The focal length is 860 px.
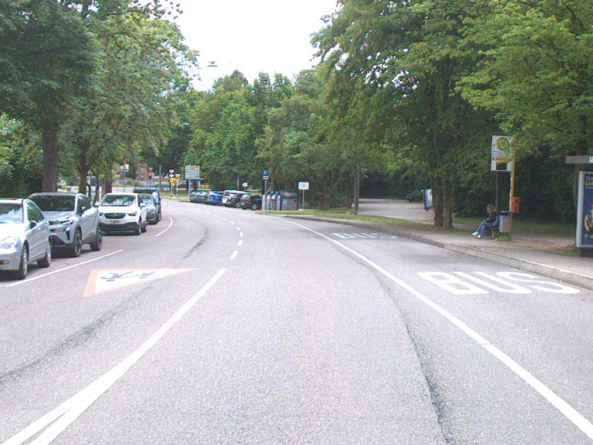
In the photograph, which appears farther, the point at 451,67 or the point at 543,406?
the point at 451,67

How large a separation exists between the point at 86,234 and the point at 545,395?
17.7 m

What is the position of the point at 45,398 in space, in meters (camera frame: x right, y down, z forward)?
(-1.95, 1.30, 6.87)

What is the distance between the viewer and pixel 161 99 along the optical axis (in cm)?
3964

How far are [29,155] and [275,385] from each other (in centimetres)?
3331

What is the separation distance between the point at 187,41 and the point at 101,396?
54.4 m

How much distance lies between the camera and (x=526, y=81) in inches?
874

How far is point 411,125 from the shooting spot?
38.5 m

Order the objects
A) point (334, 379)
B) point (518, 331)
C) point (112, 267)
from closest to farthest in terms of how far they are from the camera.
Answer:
point (334, 379), point (518, 331), point (112, 267)

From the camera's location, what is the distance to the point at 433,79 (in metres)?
39.5

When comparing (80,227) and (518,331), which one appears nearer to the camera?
(518,331)

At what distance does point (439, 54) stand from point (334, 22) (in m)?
9.33

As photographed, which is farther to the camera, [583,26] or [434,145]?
[434,145]

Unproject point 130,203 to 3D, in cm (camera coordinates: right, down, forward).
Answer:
(-643, -70, 3394)

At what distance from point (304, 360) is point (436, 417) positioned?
233cm

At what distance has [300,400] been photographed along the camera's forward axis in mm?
6773

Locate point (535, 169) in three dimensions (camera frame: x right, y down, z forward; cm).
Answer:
(1370, -289, 4862)

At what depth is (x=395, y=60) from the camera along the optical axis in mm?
33050

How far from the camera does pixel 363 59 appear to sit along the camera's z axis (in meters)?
38.3

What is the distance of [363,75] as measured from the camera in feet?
122

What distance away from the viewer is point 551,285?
14847mm

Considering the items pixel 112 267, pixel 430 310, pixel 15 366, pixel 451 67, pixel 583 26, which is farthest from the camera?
pixel 451 67

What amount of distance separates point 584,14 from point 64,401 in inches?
762
